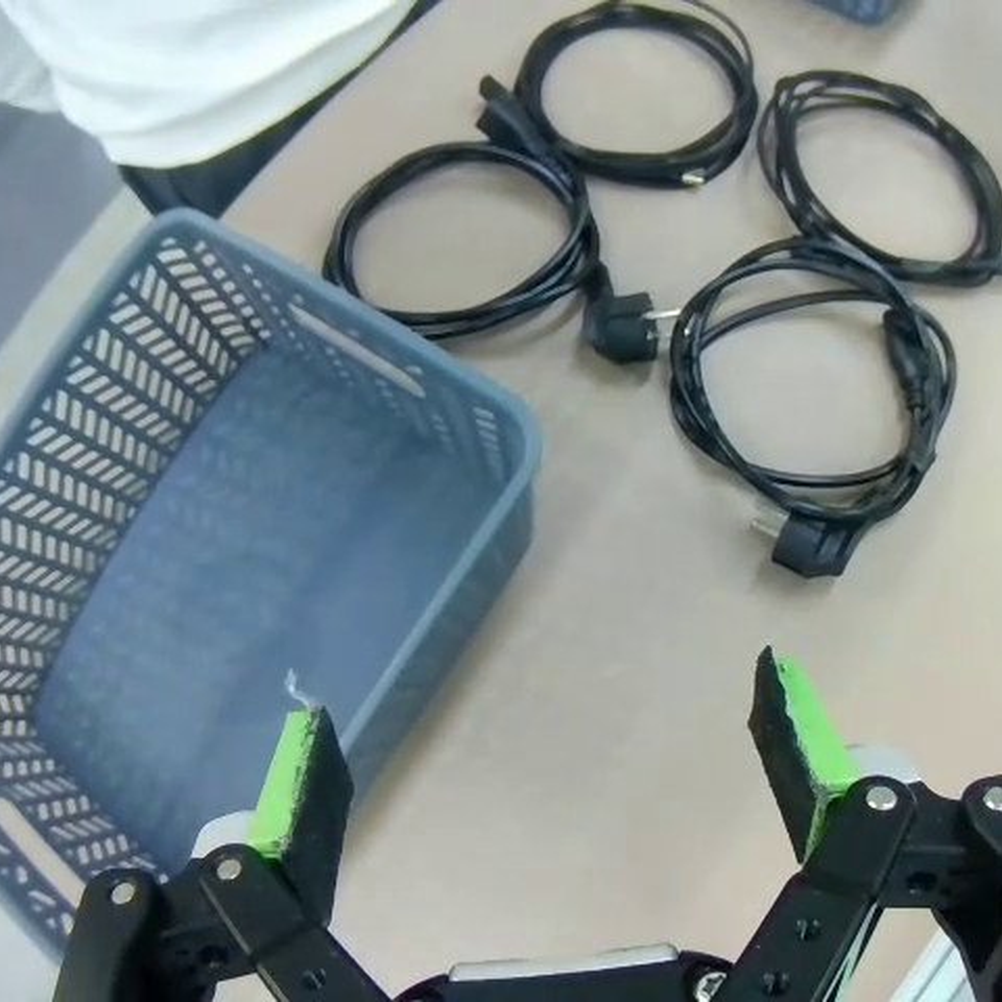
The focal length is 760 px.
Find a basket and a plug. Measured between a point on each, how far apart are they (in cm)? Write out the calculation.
Basket: at (251, 489), depth ≈ 39.6 cm
Plug: at (817, 547), depth ≈ 34.5 cm
Offset across the image ≈ 29.4 cm
Depth offset = 39.6 - 34.5 = 5.1 cm
Straight-line distance = sqrt(offset across the image^2 + depth offset^2) = sqrt(29.4^2 + 5.1^2) = 29.8 cm
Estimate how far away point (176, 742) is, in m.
0.363
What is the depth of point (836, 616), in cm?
36.8
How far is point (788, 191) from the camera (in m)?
0.425
